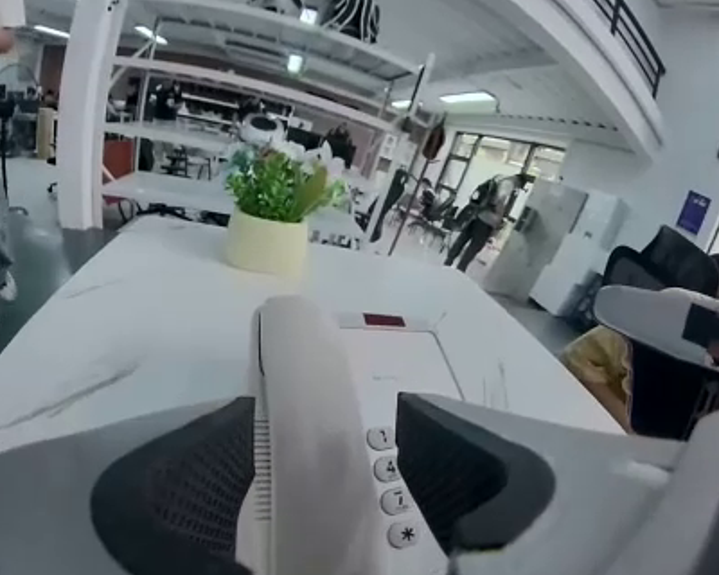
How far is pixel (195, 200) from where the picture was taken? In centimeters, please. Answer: 153.3 cm
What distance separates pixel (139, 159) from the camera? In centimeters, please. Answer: 169.9 cm
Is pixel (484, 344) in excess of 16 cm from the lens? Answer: yes
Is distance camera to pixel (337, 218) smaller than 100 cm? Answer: no
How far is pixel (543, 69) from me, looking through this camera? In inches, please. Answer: 73.7 in
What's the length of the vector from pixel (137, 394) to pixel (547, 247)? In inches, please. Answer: 160.0 in
